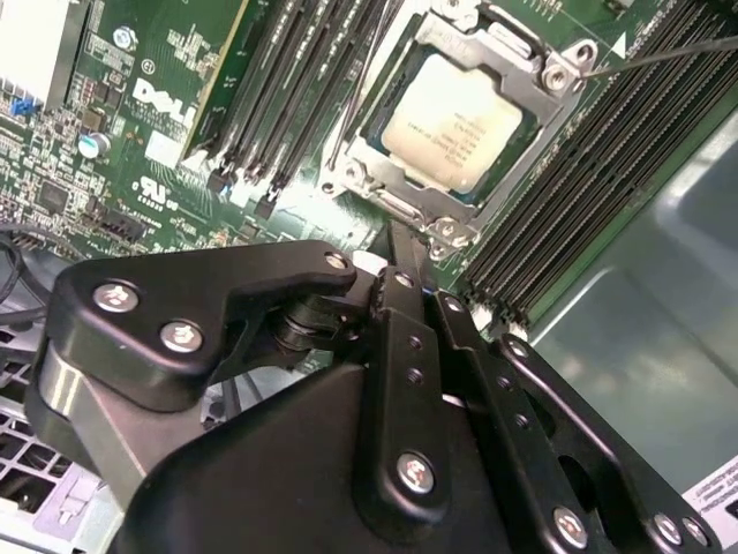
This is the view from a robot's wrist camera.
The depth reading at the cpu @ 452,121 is 17.3cm.
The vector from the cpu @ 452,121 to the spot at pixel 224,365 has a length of 12.6cm.
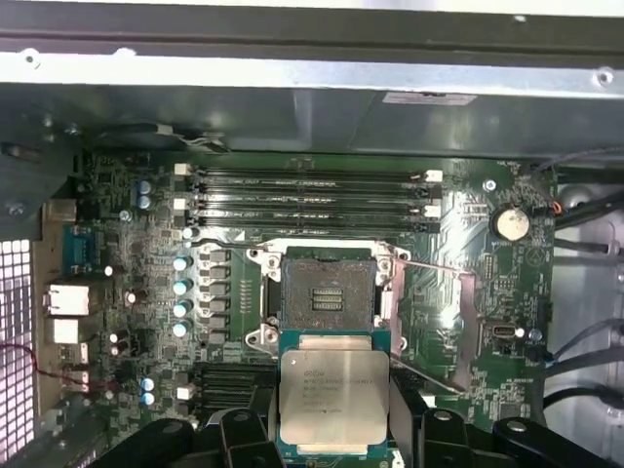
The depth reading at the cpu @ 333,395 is 14.6cm.
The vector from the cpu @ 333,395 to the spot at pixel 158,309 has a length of 14.8cm.
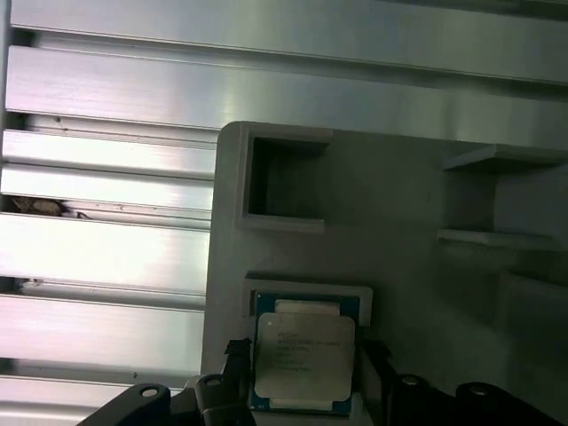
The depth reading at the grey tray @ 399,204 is 16.6cm.
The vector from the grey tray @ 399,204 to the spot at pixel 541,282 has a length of 6.7cm.
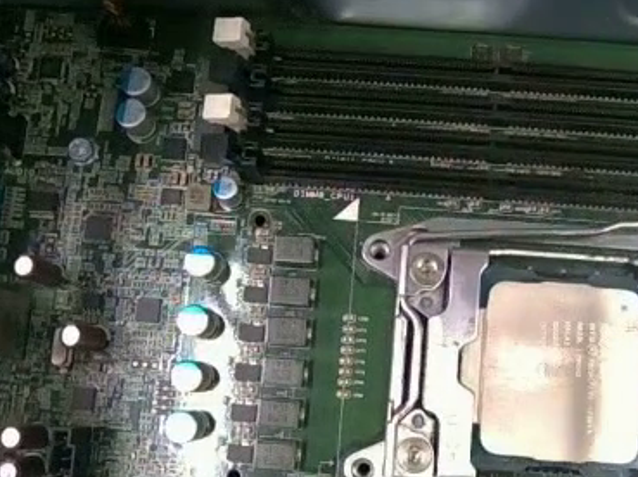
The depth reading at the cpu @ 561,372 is 16.0cm.
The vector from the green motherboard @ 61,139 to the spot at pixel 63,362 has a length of 6.1cm.
